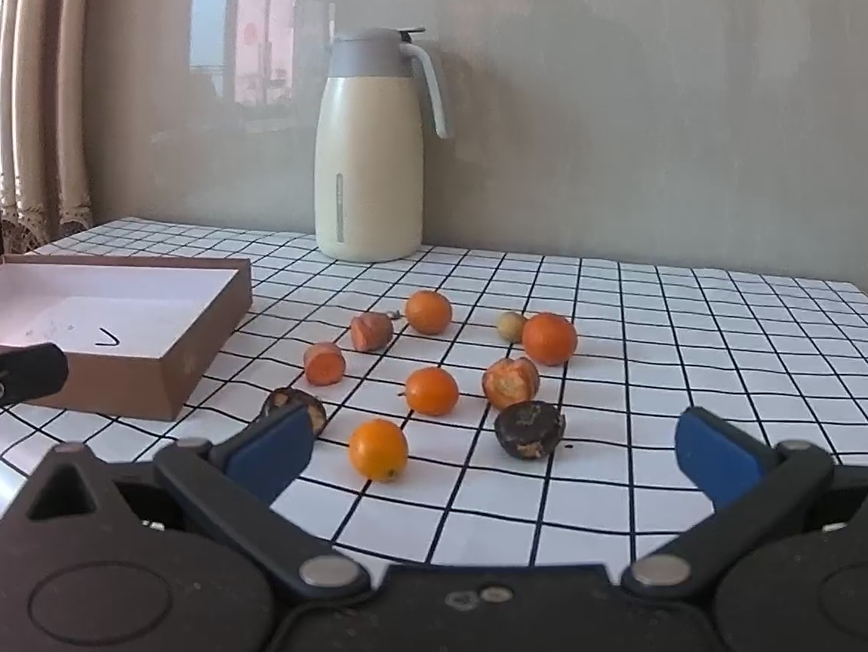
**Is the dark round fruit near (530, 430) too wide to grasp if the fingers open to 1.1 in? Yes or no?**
Yes

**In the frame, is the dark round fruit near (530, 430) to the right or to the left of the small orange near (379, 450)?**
Right

